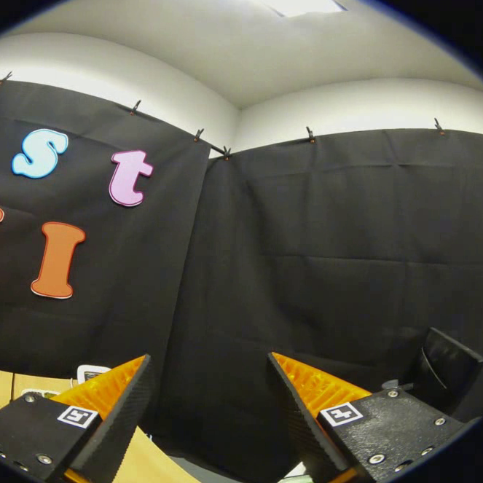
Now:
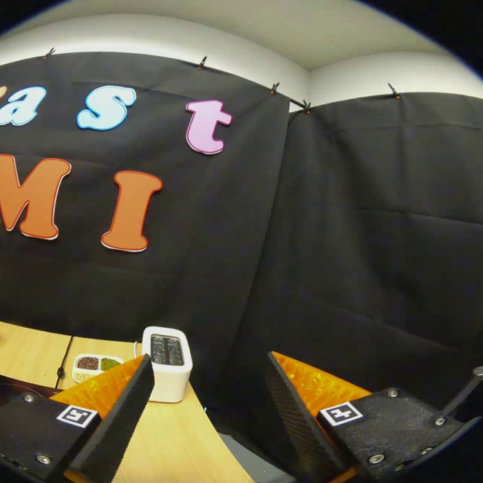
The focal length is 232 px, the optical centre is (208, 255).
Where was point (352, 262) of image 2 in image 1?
[260, 302]
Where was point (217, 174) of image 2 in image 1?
[136, 225]
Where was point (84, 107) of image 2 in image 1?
[20, 151]
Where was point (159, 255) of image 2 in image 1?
[84, 301]
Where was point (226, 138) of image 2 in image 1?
[145, 190]
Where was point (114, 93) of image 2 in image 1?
[48, 138]
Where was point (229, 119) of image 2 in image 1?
[150, 170]
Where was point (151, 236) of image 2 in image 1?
[76, 284]
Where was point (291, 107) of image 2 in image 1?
[211, 154]
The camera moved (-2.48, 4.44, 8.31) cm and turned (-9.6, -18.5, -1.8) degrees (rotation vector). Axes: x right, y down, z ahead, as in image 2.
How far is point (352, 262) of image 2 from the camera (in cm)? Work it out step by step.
Match in image 1: (260, 302)
Lens distortion: too large to triangulate
Depth ~ 59.6 cm
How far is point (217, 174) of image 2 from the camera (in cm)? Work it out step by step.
Match in image 1: (136, 225)
Lens distortion: too large to triangulate
Depth ~ 78.5 cm
